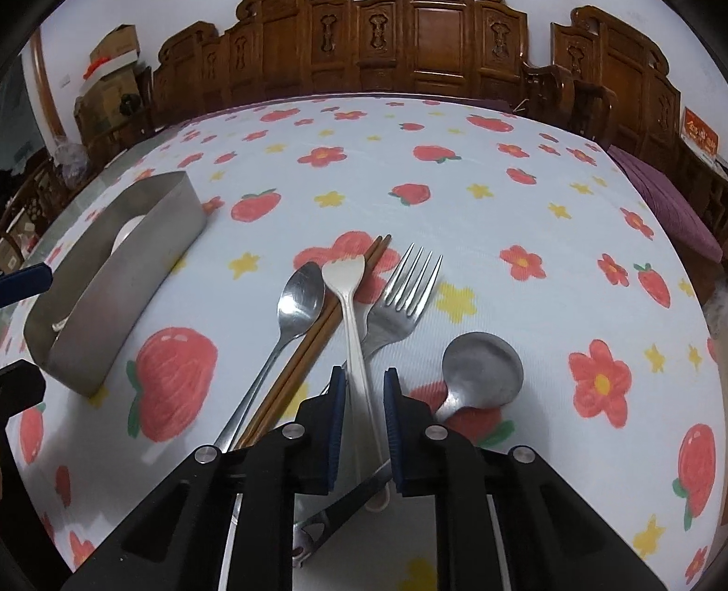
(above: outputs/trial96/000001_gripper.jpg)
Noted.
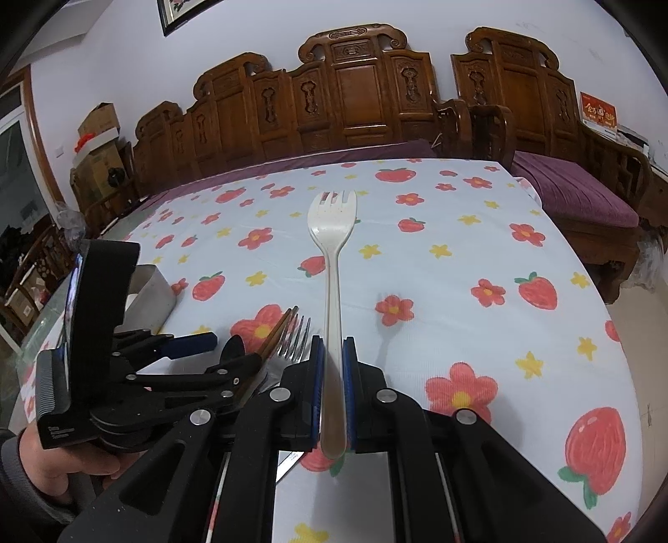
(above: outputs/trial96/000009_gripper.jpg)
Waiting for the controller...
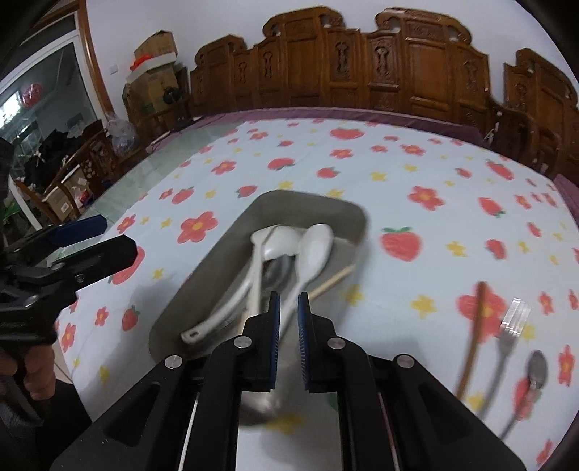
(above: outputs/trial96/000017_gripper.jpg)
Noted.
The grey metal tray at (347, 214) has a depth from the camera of 214 mm.
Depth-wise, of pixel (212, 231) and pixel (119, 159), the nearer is pixel (212, 231).
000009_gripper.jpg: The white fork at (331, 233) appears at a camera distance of 160 mm.
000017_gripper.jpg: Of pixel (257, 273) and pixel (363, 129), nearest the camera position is pixel (257, 273).
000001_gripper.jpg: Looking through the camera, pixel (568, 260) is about 178 mm away.
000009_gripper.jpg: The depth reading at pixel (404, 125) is 971 mm.
